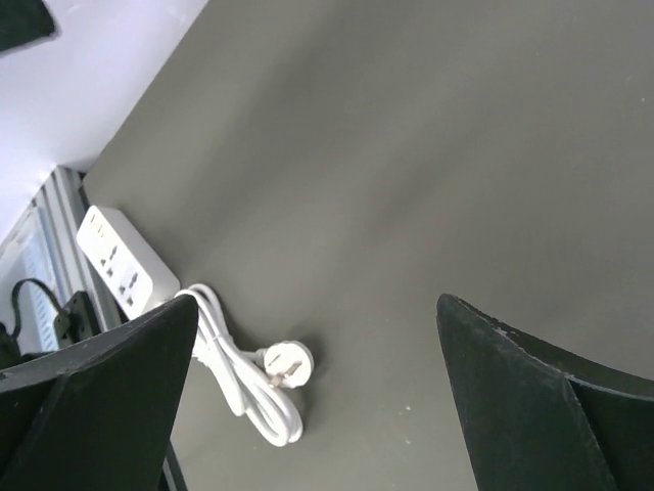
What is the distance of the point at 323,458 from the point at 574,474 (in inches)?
9.73

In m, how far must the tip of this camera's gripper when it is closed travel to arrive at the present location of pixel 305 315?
0.166

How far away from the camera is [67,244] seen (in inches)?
20.54

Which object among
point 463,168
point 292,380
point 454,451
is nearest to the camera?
point 454,451

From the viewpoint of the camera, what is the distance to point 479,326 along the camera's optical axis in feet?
0.368

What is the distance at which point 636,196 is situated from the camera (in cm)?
20.9

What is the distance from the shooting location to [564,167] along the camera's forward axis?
229 millimetres

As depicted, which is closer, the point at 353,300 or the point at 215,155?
the point at 353,300

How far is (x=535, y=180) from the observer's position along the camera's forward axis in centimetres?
23.7

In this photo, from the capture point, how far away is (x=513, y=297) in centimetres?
23.5

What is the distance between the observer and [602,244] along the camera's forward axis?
21.4cm

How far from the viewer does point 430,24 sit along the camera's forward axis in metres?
0.289

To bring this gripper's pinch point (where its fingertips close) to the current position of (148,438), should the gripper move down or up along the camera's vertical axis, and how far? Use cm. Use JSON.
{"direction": "down", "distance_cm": 3.1}

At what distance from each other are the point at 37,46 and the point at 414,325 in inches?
20.16

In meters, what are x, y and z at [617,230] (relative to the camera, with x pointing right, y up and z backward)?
(0.155, 0.010, -0.211)

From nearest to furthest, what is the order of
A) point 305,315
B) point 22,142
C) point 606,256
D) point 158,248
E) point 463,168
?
1. point 606,256
2. point 463,168
3. point 305,315
4. point 158,248
5. point 22,142

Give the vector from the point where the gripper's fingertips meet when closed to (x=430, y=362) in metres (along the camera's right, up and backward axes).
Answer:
(0.070, -0.052, -0.106)

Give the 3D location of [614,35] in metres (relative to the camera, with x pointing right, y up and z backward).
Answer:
(0.163, 0.121, -0.225)

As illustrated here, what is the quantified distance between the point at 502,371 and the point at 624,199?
0.172 meters

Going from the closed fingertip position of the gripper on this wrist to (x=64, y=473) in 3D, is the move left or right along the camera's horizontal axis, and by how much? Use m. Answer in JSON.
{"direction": "left", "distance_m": 0.044}

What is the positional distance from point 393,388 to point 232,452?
0.527 ft

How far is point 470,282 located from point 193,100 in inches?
13.45

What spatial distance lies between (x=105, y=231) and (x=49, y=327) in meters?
0.194

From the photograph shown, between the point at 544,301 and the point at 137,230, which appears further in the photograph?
the point at 137,230

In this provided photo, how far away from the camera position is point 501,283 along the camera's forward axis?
239mm

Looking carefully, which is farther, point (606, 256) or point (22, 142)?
point (22, 142)

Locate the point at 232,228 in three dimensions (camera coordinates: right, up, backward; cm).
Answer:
(-8.6, 1.9, -36.7)
